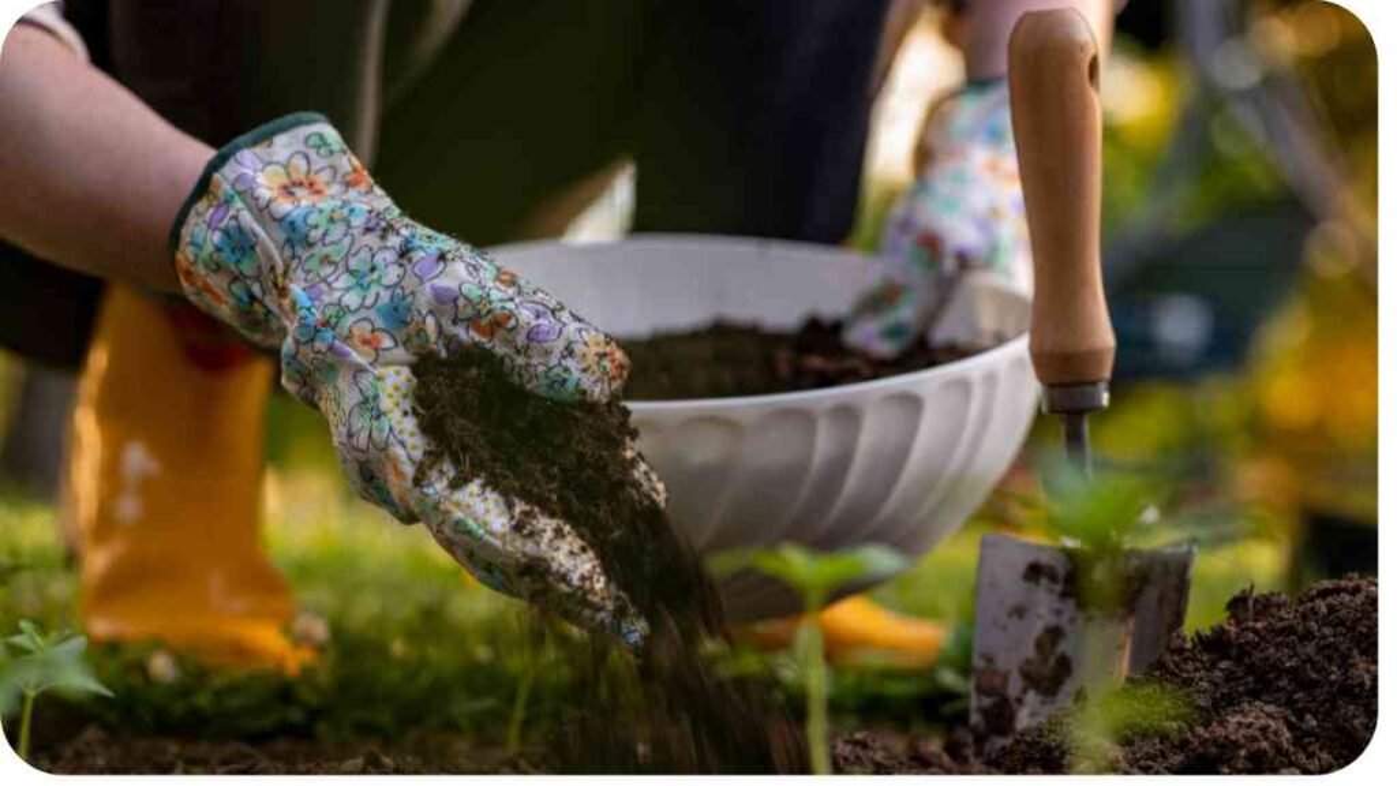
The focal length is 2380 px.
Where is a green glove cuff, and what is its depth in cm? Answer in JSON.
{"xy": [229, 154], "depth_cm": 101.1}
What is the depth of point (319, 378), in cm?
98.2
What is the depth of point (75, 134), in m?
1.027
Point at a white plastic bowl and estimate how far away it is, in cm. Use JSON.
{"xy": [794, 437], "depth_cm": 108.5}
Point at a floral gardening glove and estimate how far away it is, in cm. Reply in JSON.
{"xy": [373, 329], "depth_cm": 97.2}
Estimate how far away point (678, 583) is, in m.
1.031
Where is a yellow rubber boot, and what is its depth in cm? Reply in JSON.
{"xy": [175, 489], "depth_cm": 146.2}
